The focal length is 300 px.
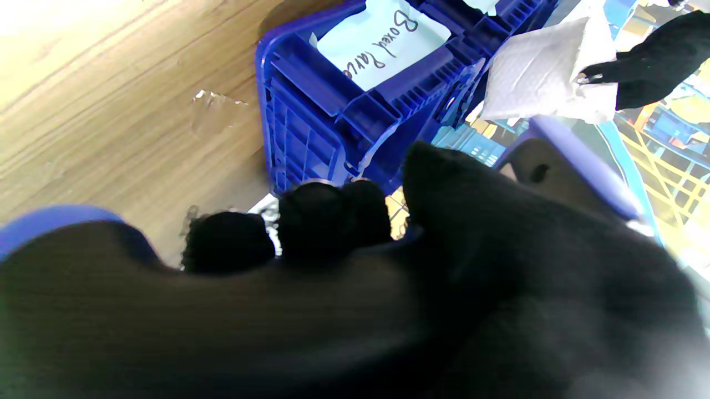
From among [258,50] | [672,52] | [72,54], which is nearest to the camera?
[72,54]

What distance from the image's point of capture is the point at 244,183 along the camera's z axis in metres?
0.439

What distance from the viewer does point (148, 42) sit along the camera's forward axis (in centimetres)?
20.0

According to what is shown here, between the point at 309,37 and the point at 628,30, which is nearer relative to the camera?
the point at 309,37

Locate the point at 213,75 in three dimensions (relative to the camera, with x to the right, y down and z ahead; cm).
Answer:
(-12.7, -10.4, 26.0)

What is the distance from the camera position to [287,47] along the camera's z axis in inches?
10.26

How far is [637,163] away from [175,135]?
0.759 meters

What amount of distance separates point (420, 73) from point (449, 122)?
305mm

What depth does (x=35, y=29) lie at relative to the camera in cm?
15.2

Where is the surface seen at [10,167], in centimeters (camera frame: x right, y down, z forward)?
(-22.2, -1.8, 18.8)

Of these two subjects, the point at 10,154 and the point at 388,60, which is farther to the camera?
the point at 388,60

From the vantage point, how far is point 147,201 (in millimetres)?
309

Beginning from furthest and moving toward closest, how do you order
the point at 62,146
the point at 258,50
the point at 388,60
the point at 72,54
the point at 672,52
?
the point at 672,52, the point at 388,60, the point at 258,50, the point at 62,146, the point at 72,54

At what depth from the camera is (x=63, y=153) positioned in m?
0.208

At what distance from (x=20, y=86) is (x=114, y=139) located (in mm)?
69

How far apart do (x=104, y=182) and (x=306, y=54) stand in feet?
0.659

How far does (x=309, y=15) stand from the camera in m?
0.278

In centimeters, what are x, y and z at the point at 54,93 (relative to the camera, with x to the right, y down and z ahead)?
(-18.4, -6.2, 17.9)

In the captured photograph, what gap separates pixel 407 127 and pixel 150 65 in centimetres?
32.4

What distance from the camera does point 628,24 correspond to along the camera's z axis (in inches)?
28.35

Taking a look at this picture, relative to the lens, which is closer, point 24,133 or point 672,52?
point 24,133

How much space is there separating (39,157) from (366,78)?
251 millimetres

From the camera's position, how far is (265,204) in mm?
542
